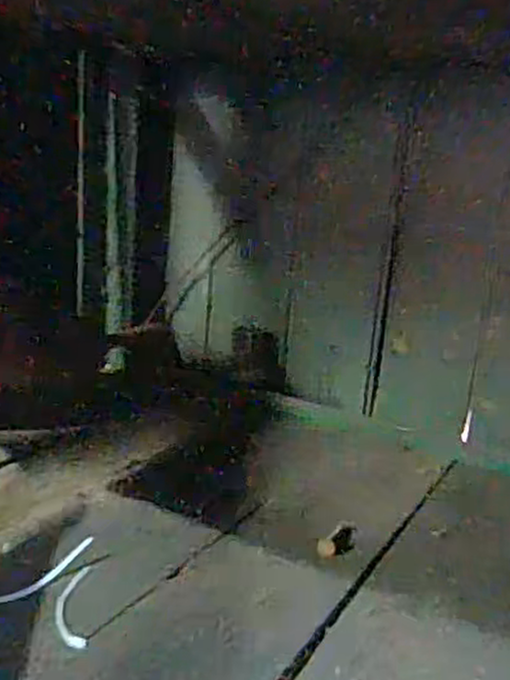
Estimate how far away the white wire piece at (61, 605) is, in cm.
36.0
